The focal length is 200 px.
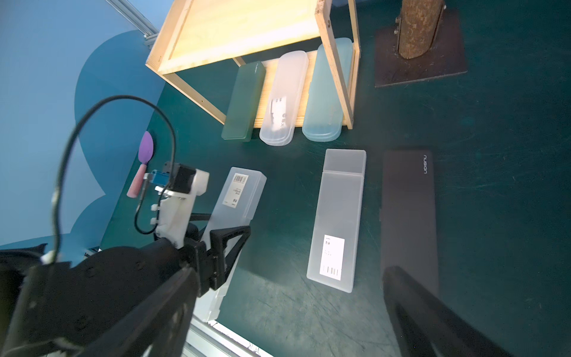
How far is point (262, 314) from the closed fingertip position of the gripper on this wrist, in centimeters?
32.6

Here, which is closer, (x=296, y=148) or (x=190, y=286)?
(x=190, y=286)

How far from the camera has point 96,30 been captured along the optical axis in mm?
605

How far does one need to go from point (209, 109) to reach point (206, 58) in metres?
0.158

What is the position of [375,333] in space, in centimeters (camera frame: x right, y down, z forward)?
(12.9, 21.6, 28.5)

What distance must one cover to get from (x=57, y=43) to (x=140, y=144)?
1.013ft

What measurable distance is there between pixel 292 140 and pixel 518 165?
35.6 cm

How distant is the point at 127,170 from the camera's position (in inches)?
27.27

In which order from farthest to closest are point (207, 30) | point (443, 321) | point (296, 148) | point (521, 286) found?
point (296, 148) > point (207, 30) > point (521, 286) > point (443, 321)

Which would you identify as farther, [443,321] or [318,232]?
[318,232]

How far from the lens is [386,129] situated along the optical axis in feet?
1.211

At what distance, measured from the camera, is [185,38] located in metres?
0.343

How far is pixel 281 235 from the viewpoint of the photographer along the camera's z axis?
0.387m

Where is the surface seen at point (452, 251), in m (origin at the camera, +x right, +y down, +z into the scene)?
(0.233, 0.104, 0.278)

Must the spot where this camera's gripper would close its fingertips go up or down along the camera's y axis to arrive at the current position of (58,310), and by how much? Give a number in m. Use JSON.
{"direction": "down", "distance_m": 0.027}

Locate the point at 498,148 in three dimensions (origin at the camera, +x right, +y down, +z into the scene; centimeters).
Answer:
(31.3, -3.1, 29.1)

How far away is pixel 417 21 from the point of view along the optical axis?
0.314 meters

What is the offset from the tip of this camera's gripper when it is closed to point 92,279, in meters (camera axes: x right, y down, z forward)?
(-0.128, 0.016, 0.037)

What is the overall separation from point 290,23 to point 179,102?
581 mm

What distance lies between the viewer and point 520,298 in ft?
0.786

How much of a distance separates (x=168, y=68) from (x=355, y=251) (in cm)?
41.0

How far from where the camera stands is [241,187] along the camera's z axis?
341mm

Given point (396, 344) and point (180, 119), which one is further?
point (180, 119)

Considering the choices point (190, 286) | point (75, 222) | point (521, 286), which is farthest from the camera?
point (75, 222)

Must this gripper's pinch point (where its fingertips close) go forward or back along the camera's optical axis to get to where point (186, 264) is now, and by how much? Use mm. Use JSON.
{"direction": "forward", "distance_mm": 146}

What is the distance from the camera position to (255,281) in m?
0.382

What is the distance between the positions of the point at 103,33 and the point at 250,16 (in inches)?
25.46
